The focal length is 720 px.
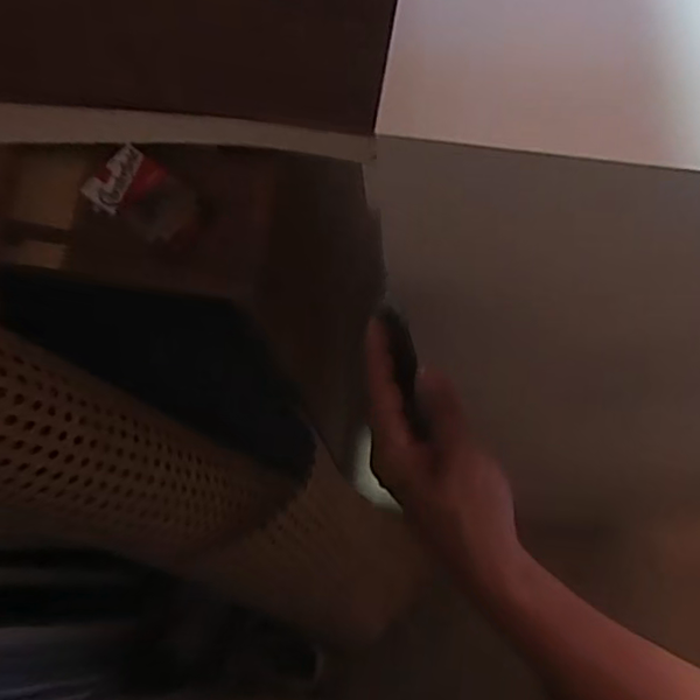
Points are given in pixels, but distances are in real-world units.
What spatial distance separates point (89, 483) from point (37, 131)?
0.285 meters

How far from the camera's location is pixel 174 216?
1.925ft

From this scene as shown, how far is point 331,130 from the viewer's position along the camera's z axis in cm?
60.2

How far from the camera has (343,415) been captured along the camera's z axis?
80.3cm

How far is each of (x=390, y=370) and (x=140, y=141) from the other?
1.090 feet

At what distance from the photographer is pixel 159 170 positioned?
0.603 m

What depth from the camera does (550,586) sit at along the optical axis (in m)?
0.359

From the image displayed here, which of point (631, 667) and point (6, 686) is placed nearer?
point (631, 667)

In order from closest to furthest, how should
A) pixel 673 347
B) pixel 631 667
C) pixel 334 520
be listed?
pixel 631 667 → pixel 673 347 → pixel 334 520

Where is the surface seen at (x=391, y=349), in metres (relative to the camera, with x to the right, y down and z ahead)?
(0.025, 0.001, 0.408)

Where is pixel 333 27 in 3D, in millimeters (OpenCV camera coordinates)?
(-9, -217, 512)

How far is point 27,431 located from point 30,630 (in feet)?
1.202

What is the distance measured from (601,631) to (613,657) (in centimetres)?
1.5

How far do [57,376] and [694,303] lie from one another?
54.6 cm

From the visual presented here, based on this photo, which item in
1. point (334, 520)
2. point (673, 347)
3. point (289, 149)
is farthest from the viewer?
point (334, 520)

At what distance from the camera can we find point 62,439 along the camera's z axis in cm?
53.0

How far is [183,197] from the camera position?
0.598 metres

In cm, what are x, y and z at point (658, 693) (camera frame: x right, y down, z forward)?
(14.6, 16.3, 31.5)

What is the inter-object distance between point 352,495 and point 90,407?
0.325m

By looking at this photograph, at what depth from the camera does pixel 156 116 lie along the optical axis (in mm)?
611

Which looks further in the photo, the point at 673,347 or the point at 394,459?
the point at 673,347

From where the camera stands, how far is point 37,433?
0.513 m

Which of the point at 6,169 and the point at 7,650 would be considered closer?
the point at 6,169
